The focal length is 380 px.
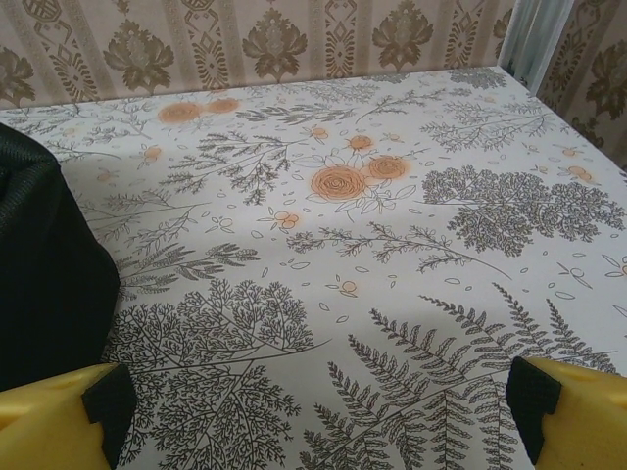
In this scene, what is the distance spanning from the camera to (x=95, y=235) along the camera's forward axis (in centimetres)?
24.8

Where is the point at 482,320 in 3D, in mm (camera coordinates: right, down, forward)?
(87, 45, 199)

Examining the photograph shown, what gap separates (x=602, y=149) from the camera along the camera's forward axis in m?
0.368

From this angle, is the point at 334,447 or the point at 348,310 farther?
the point at 348,310

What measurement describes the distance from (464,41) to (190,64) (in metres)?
0.310

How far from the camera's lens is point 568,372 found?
0.261 ft

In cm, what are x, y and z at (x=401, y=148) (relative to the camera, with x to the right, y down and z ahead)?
(6.9, -7.0, 31.0)

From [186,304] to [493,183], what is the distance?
22.4 centimetres

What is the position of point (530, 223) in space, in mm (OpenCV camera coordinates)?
(139, -7, 247)

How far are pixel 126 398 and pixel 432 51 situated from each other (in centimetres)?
46.6

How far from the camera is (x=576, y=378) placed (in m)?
0.077

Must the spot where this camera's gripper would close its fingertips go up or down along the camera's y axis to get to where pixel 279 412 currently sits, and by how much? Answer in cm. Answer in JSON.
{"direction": "down", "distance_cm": 4.4}

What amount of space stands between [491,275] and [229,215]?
168 millimetres

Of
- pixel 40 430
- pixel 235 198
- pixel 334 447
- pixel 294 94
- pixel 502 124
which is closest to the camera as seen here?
pixel 40 430

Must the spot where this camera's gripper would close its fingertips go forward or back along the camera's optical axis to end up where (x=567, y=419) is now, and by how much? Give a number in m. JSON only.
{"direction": "back", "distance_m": 0.020}

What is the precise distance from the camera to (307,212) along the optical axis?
0.259 meters

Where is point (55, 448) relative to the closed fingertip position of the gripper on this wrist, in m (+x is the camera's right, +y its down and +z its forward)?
(-0.048, 0.003, -0.026)

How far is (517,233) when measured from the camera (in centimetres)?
24.2

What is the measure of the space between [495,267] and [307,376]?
4.97 inches

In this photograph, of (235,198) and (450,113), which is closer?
(235,198)

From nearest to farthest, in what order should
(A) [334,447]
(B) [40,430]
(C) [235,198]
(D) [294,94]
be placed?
1. (B) [40,430]
2. (A) [334,447]
3. (C) [235,198]
4. (D) [294,94]

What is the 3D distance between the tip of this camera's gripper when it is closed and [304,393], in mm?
90

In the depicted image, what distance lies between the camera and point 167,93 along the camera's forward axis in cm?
42.5

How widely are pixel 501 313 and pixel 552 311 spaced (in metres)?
0.027

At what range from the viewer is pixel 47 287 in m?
0.152

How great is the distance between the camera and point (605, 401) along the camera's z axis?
0.221ft

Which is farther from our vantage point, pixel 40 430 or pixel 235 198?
pixel 235 198
